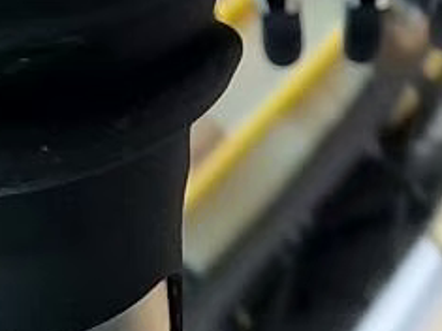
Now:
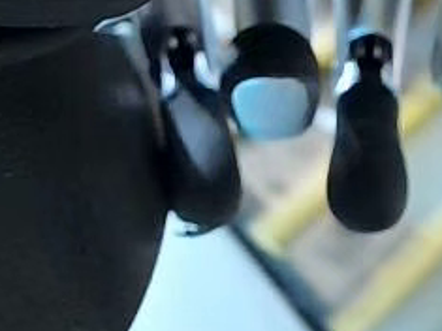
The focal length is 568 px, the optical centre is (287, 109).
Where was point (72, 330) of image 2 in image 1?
on the gripper
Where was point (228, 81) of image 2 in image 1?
moved
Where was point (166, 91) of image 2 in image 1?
moved
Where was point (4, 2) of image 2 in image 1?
on the gripper
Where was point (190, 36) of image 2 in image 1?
on the gripper
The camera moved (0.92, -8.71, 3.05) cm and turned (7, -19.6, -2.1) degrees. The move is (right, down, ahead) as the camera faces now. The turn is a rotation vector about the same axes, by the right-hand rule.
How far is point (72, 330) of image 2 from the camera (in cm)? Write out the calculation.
Same point in image 1: it moves with the camera, so can't triangulate
Depth ≈ 8.9 cm
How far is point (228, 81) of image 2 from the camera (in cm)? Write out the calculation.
Same point in image 1: it moved, so can't triangulate
Depth ≈ 11.4 cm
